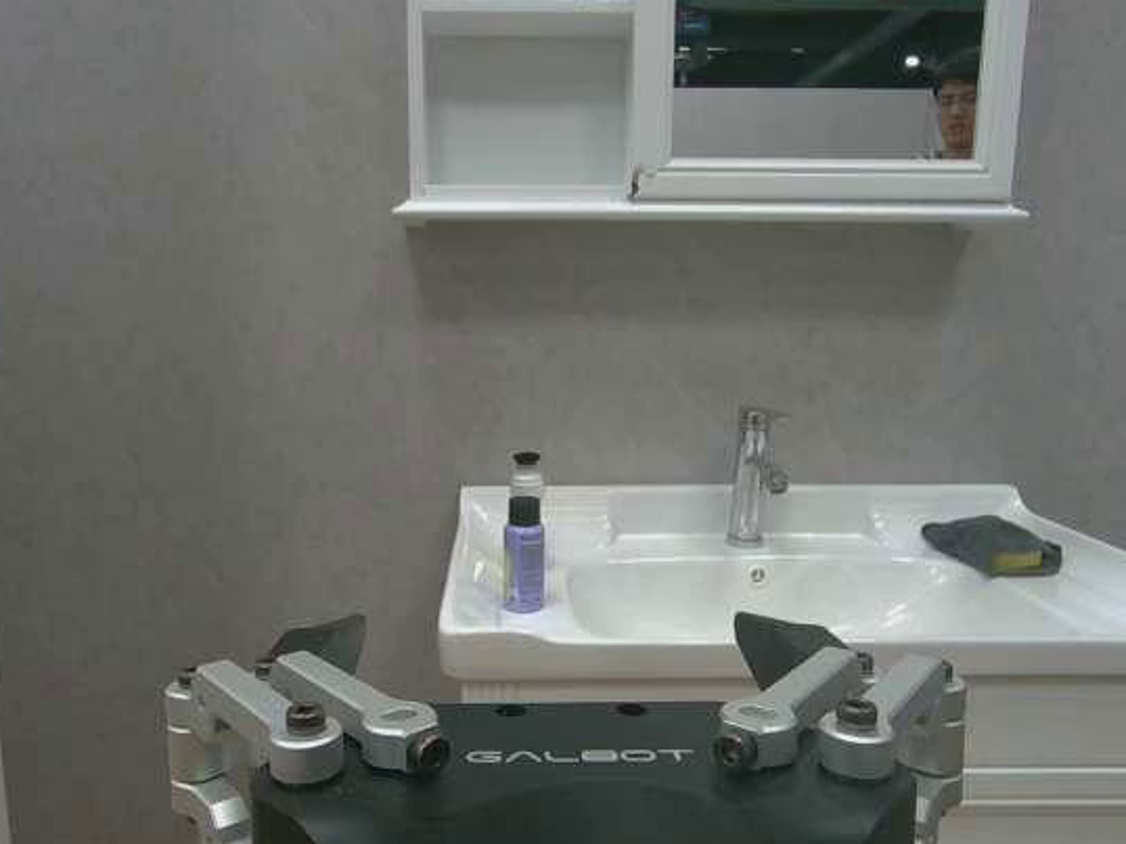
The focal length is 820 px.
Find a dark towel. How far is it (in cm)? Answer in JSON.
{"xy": [993, 545], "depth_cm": 102.9}
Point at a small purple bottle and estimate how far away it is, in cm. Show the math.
Location: (522, 537)
Edges: (524, 495), (524, 612)
Apparent size = 612 - 495 = 117 px
Physical size: about 12.8 cm
Depth = focal length * physical size / apparent size = 820 * 12.8 / 117 = 89.7 cm
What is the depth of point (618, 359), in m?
1.168
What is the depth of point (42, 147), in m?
1.116
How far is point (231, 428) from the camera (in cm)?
117.8
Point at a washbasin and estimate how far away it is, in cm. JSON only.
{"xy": [647, 583], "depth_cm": 107.7}
